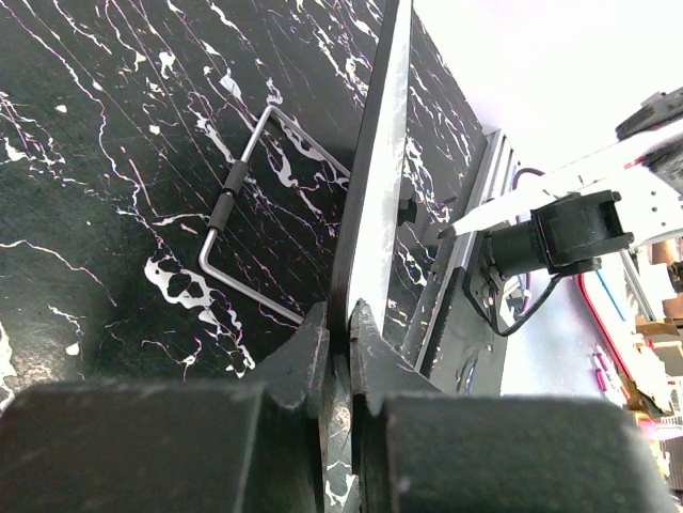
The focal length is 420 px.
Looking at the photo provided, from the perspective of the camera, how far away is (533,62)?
2.147 ft

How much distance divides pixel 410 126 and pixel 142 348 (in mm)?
394

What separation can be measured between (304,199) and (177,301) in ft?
0.449

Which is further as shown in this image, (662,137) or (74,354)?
(74,354)

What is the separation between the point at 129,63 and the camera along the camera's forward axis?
0.252m

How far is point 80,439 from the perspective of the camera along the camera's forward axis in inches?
1.25

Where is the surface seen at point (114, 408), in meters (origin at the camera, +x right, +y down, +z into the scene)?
(-0.019, 0.012, 0.033)

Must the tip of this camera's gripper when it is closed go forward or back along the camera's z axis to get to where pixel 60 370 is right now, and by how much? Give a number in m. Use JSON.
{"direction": "forward", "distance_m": 0.038}

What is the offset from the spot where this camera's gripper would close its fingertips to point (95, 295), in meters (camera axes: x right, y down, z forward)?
(-0.121, -0.002, 0.056)

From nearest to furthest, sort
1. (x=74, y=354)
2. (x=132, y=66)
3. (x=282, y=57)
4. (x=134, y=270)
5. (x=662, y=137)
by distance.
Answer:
(x=662, y=137), (x=74, y=354), (x=134, y=270), (x=132, y=66), (x=282, y=57)

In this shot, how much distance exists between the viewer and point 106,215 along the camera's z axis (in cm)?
21.9

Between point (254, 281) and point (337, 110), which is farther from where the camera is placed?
point (337, 110)

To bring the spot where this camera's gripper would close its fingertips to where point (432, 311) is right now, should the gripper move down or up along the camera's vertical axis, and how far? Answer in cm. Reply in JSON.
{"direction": "down", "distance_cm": 3.6}

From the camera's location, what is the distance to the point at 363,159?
5.51 inches

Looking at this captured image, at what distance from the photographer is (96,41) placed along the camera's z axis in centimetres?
24.1

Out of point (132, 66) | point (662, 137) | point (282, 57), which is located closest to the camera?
point (662, 137)

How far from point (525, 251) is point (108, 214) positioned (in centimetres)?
44.4

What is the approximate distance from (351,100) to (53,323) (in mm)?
331

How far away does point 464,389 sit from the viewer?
425mm

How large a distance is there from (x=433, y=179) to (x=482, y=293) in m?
0.150

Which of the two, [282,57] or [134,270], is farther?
[282,57]

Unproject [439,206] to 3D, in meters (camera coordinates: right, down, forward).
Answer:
(0.114, -0.064, 0.495)

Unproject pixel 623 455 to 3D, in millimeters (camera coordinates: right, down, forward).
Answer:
(21, 15, 31)

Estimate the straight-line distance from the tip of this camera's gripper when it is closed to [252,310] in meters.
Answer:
0.133

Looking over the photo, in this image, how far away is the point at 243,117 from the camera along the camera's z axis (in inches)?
12.15

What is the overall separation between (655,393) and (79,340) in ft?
10.492

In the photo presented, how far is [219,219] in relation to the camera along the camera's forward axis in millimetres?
269
